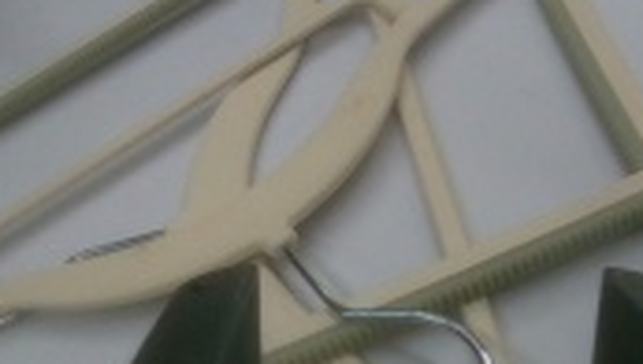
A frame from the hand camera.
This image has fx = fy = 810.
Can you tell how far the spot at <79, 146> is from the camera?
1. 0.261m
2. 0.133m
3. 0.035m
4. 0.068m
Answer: 1
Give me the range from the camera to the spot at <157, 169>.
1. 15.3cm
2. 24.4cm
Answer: 2
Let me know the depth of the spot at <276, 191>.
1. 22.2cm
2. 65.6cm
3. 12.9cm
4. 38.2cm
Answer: 1
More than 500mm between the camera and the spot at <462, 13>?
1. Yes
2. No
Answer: 2
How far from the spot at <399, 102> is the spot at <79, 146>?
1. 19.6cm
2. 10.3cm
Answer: 2
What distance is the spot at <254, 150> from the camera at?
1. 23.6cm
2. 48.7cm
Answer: 1
